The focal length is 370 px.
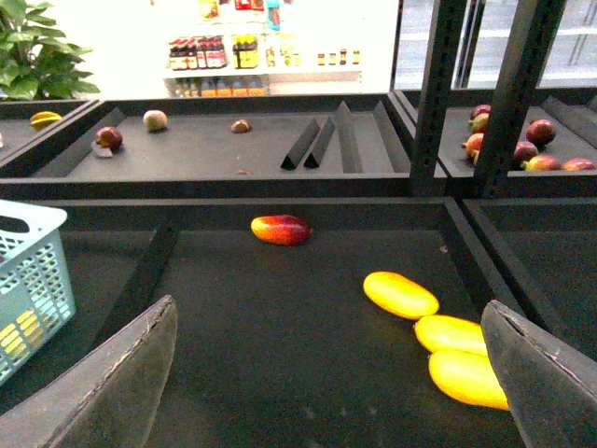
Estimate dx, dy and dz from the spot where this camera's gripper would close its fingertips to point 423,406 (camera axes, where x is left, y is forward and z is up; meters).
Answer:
(-0.158, 0.391, -0.215)

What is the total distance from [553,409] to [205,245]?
2.558ft

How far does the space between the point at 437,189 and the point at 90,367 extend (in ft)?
2.85

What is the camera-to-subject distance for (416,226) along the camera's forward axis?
2.713ft

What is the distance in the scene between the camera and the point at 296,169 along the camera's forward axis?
110.7cm

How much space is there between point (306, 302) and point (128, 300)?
31.8 cm

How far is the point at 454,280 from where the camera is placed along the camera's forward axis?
0.69 metres

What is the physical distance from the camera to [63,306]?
1.967ft

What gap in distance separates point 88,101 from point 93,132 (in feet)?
1.04

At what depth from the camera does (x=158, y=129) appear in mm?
1449

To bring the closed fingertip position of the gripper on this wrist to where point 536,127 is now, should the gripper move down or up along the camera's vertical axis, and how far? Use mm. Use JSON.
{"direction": "up", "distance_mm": 340}

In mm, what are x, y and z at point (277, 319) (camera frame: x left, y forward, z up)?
(36, 628, -154)

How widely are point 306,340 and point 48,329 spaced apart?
0.41m

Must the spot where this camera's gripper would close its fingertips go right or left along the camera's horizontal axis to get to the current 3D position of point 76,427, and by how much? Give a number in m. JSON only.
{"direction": "left", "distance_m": 0.045}

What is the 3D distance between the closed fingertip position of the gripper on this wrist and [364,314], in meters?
0.55

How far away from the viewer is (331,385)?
52.7 centimetres

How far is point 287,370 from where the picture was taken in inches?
21.70

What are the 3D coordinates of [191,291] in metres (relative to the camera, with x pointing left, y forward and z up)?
(0.202, 0.700, -0.119)

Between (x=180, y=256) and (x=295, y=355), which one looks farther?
(x=180, y=256)

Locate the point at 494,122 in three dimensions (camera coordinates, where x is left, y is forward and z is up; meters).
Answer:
(-0.392, 0.737, 0.211)

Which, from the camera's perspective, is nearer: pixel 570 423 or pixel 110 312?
pixel 570 423

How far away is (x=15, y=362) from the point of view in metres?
0.53

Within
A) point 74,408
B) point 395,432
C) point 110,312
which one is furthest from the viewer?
point 110,312

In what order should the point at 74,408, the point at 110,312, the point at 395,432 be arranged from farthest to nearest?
the point at 110,312 > the point at 395,432 > the point at 74,408

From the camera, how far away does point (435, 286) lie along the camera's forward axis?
68.2 centimetres

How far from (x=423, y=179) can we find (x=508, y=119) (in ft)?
0.64
